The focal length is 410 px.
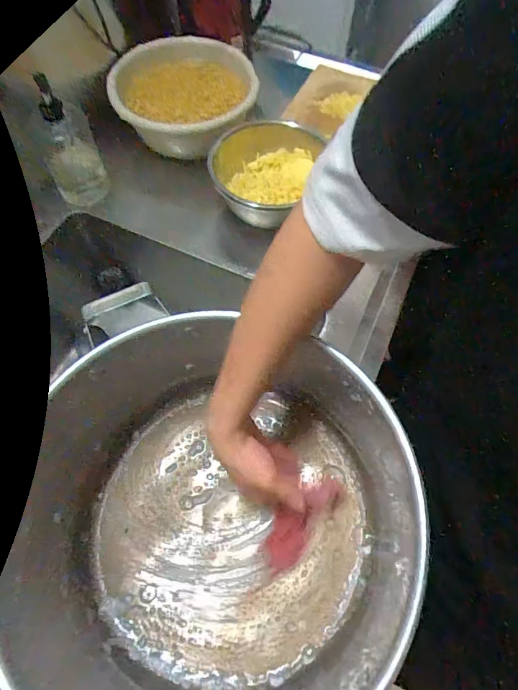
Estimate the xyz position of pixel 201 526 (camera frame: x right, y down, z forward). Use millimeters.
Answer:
(-72, 227, 511)

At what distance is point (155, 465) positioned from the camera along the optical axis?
0.547 meters

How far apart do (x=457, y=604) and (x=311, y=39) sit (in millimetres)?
1243

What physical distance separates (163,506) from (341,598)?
0.238 meters

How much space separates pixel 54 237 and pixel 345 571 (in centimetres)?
74.0

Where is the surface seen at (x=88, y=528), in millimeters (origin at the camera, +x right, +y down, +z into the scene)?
(-211, 227, 504)

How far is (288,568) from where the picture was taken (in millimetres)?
480

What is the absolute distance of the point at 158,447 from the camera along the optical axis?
1.829 feet

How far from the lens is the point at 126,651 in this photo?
442 mm

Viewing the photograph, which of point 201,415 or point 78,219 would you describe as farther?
point 78,219

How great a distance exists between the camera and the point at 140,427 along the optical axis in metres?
0.567

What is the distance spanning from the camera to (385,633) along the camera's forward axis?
0.433 metres

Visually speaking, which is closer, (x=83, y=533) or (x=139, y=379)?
(x=83, y=533)

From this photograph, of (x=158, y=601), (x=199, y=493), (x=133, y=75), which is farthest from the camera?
(x=133, y=75)

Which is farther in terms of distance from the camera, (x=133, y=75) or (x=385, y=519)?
(x=133, y=75)

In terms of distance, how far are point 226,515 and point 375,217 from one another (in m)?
0.404

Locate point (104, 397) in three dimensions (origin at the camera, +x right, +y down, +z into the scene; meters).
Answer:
(-0.213, 0.073, 0.564)

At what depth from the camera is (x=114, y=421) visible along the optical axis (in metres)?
0.562

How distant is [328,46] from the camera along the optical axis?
3.630ft

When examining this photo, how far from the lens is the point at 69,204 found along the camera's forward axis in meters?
0.728

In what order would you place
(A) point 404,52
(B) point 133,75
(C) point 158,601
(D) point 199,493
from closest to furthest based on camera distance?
(A) point 404,52 < (C) point 158,601 < (D) point 199,493 < (B) point 133,75

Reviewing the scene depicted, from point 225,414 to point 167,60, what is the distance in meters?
0.738

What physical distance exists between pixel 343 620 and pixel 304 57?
3.557 ft
